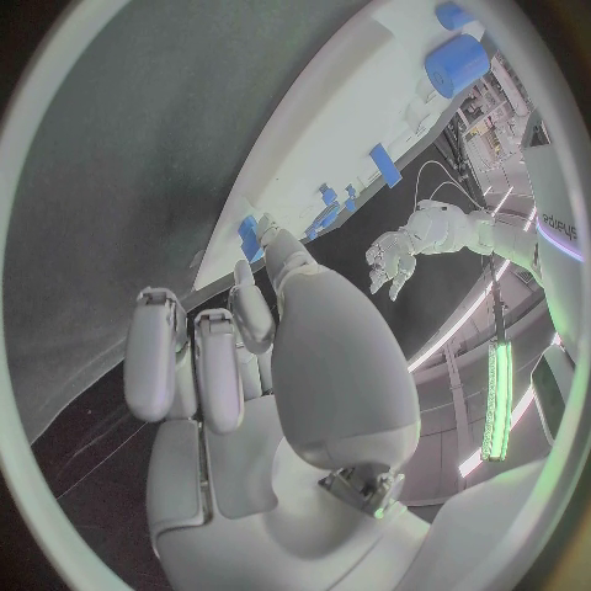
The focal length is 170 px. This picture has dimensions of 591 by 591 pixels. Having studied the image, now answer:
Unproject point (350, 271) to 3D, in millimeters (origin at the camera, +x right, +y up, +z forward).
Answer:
(386, 123, 1024)

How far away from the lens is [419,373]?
96.59 inches

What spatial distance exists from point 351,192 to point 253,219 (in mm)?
201

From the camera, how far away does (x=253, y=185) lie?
8.3 cm

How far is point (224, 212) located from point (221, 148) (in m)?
0.04

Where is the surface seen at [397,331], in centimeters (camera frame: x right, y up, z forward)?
(80.6, -22.1, 109.3)

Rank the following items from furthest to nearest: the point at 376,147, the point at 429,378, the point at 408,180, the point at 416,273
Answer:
the point at 429,378
the point at 416,273
the point at 408,180
the point at 376,147

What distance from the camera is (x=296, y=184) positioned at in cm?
10.3

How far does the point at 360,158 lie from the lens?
0.426ft

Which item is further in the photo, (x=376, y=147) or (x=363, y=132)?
(x=376, y=147)

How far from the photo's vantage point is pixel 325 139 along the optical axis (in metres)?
0.07

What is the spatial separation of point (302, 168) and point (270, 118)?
3.1 cm

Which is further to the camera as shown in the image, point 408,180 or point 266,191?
point 408,180

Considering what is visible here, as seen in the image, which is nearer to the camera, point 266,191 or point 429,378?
point 266,191

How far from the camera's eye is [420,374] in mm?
2413

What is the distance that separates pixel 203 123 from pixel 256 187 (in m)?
0.04

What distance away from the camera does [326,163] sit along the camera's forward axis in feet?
0.33

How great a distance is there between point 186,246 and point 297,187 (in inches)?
3.35

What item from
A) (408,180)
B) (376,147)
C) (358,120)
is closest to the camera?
(358,120)

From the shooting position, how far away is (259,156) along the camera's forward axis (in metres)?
0.07

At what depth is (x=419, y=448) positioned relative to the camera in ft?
5.24

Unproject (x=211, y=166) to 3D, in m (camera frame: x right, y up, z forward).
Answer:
(-0.038, 0.050, 0.066)

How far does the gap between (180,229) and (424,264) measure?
4.446ft
